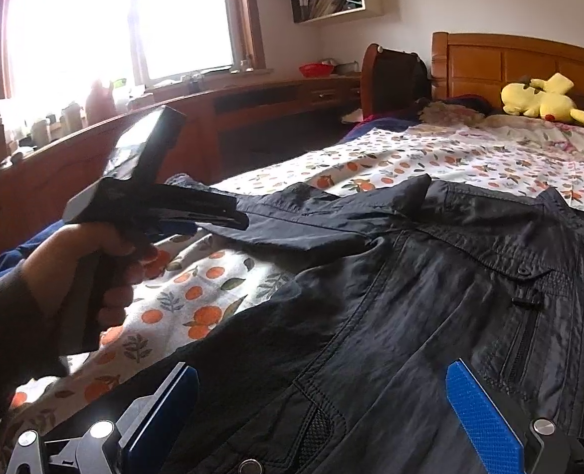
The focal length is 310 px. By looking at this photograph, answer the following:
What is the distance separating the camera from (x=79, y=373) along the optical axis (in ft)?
0.63

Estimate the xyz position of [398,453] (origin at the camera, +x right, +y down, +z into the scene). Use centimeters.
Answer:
(5.1, 10.7, 11.9)

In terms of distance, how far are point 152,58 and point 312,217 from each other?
5.357ft

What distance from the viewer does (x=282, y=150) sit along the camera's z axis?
4.872 feet

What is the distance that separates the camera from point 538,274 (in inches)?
8.63

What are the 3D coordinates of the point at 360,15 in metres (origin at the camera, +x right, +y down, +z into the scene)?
(0.403, -1.521, 1.659)

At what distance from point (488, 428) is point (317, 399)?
0.12 meters

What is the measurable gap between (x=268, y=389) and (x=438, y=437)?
0.11 metres

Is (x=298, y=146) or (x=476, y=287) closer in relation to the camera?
(x=476, y=287)

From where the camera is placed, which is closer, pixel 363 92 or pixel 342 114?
pixel 363 92

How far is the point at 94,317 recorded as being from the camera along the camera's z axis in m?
0.19

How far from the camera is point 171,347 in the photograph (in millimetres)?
231

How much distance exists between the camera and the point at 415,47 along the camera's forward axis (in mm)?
1597

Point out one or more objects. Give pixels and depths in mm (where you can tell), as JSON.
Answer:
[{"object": "black zip jacket", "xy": [499, 336], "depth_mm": 171}, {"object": "yellow plush toy", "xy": [544, 97], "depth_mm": 1001}, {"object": "headboard", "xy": [549, 60]}]

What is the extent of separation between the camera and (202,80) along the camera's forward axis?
4.830ft

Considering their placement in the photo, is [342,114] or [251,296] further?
[342,114]

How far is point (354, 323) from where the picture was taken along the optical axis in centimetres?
21.1

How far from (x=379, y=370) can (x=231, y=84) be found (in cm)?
180.2
